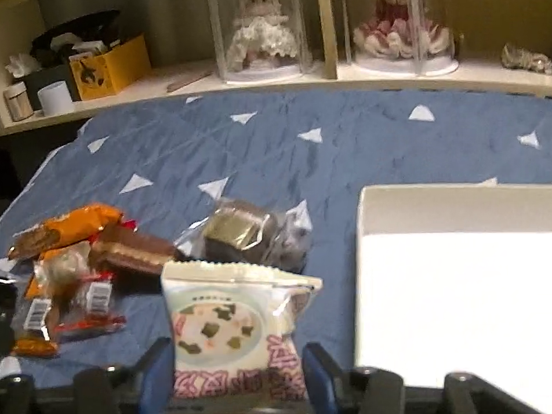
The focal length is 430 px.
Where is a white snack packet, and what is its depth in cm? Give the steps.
Position in the image: (239, 322)
Endpoints: (240, 396), (241, 263)
Apparent size = √((241 − 240)² + (396 − 263)²) = 133 px
Real size ≈ 4.6 cm
Distance = focal length × real size / apparent size = 430 × 4.6 / 133 = 14.9 cm
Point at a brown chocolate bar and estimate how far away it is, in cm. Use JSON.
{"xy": [134, 250], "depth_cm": 38.3}
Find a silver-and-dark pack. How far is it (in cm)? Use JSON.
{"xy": [242, 224], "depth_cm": 38.5}
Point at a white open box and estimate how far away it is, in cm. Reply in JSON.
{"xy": [503, 206], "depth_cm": 35.0}
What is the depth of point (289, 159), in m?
0.497
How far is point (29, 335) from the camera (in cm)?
33.0
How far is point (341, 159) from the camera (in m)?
0.484
